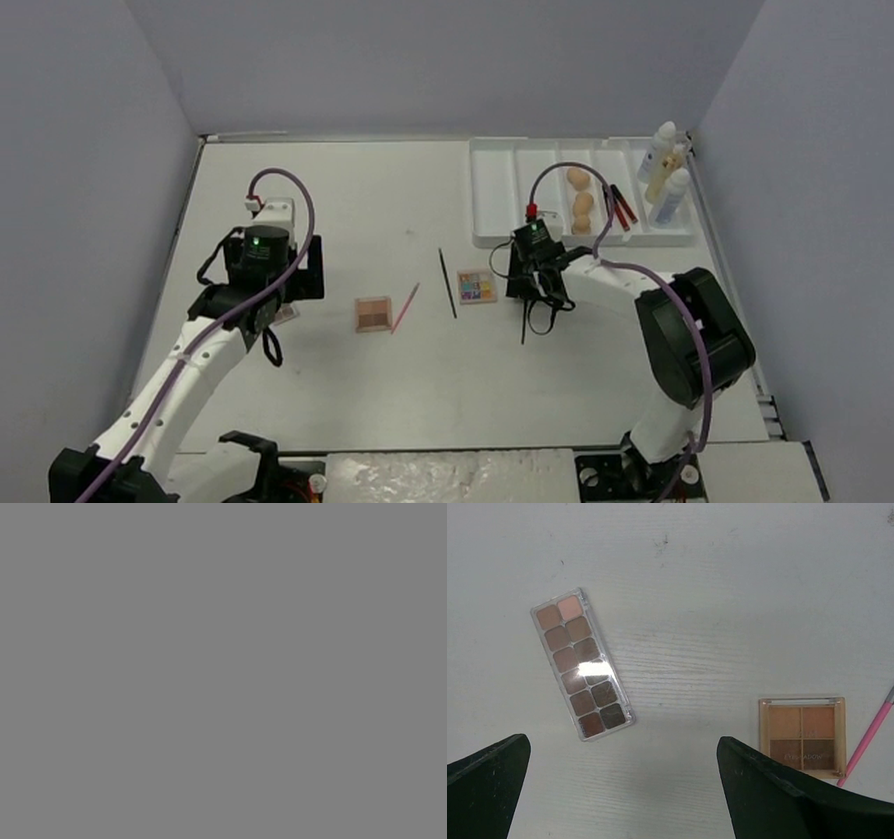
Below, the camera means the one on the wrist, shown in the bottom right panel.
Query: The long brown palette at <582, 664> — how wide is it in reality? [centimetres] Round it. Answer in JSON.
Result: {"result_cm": 5}
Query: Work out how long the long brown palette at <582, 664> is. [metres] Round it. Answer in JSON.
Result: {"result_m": 0.13}
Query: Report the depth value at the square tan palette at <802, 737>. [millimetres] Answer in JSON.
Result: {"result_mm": 265}
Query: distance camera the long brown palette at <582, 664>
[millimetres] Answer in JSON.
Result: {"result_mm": 286}
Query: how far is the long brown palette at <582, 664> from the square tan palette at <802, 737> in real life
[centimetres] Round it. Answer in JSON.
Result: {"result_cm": 20}
